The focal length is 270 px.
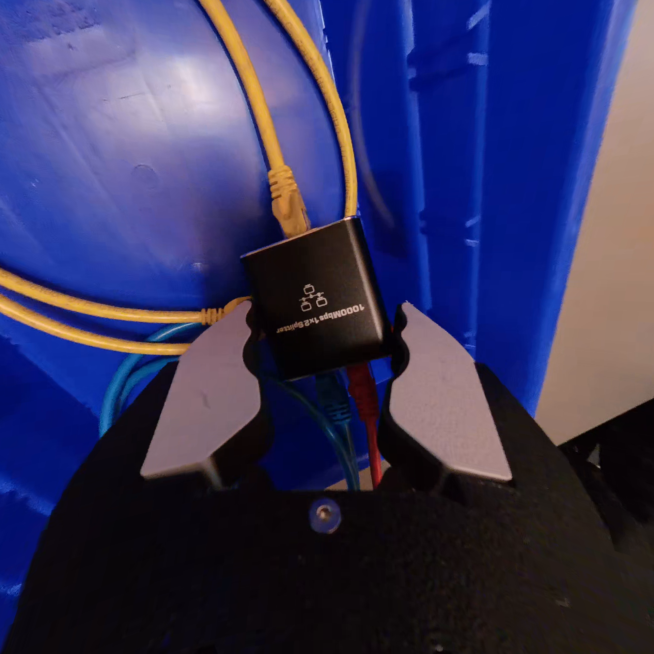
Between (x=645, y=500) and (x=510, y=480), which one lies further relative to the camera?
(x=645, y=500)

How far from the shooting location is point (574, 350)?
29.2 centimetres

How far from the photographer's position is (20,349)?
0.432 feet

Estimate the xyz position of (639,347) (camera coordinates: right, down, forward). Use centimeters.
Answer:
(37.9, 2.5, 33.3)

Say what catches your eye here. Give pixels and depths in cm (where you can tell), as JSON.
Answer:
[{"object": "blue cord", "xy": [332, 400]}, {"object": "yellow ethernet cord", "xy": [286, 205]}, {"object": "blue bin", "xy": [124, 141], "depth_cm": 11.1}, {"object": "small black switch", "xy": [311, 269], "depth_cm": 11.1}, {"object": "red cord", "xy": [364, 396]}]

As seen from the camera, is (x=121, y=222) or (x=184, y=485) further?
(x=121, y=222)

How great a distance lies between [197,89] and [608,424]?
779 millimetres

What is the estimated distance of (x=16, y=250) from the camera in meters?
0.117

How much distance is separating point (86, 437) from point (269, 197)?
161mm

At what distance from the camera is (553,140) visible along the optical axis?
0.062 m

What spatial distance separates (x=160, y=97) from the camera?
4.26 inches

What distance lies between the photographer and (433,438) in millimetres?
66

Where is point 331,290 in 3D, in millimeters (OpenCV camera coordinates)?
(2, -15, 111)

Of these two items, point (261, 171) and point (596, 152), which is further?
point (261, 171)

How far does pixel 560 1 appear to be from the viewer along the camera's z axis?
0.169 ft

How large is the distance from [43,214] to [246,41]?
0.109 meters

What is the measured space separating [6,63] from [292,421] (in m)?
0.209

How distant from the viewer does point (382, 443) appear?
0.255ft
